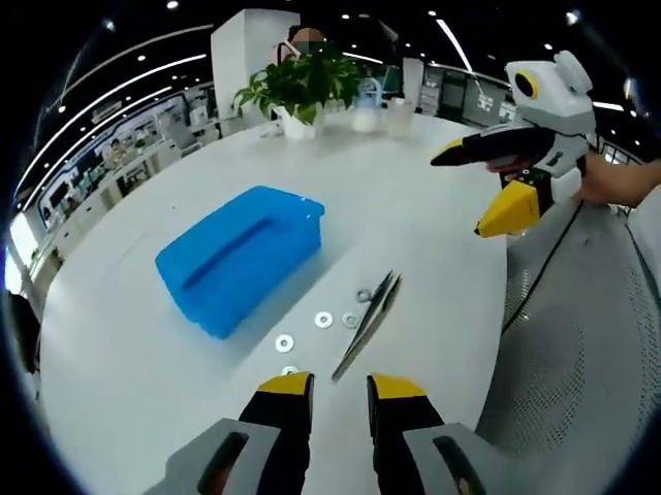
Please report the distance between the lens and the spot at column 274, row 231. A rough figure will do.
It's about 28 centimeters away.

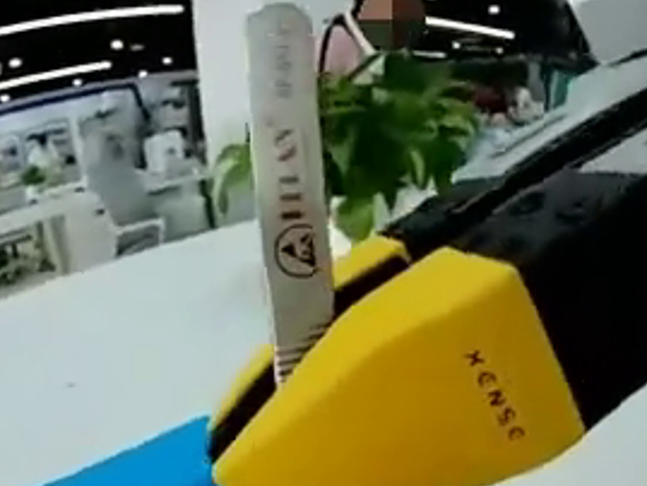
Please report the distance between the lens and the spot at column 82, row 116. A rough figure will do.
It's about 484 centimeters away.

